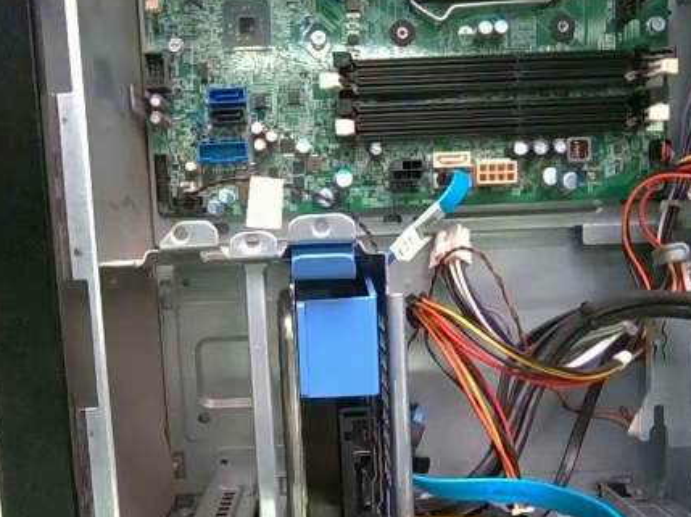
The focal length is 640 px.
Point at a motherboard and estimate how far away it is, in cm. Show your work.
Pixel: (334, 66)
Opposite edges: (145, 73), (672, 73)
Apparent size = 672 − 145 = 527 px
True size ≈ 24.4 cm
Depth = focal length × true size / apparent size = 640 × 24.4 / 527 = 29.6 cm
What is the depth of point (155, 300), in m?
0.317
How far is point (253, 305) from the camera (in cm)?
17.4
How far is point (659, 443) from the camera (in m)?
0.334
